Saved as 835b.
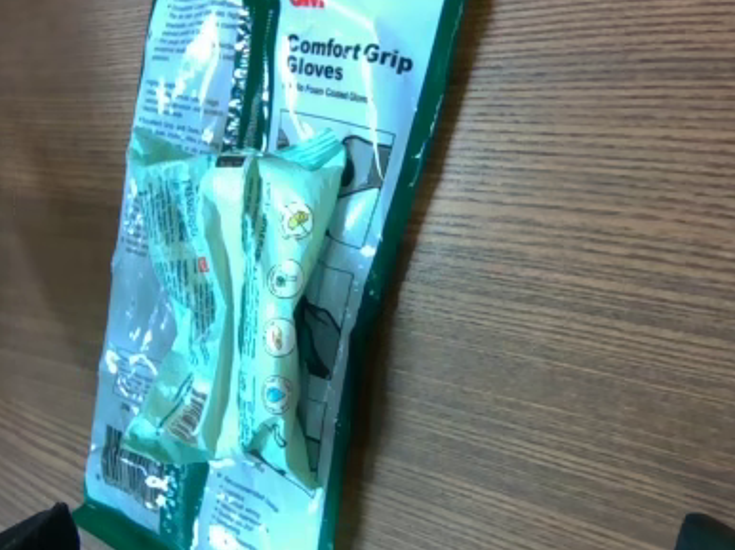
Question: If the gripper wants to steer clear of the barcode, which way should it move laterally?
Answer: Right.

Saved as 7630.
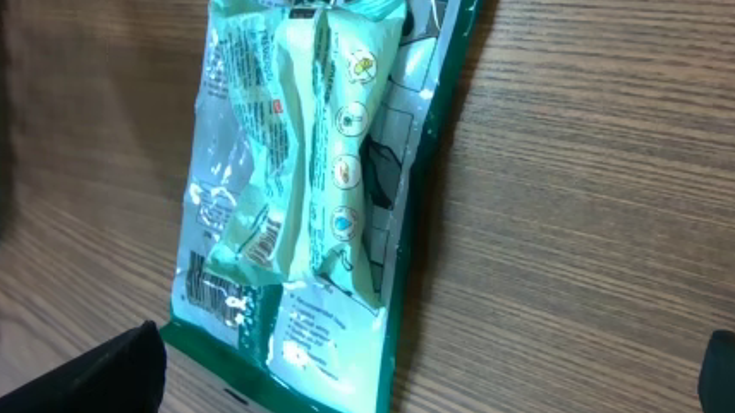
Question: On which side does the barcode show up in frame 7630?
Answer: Left.

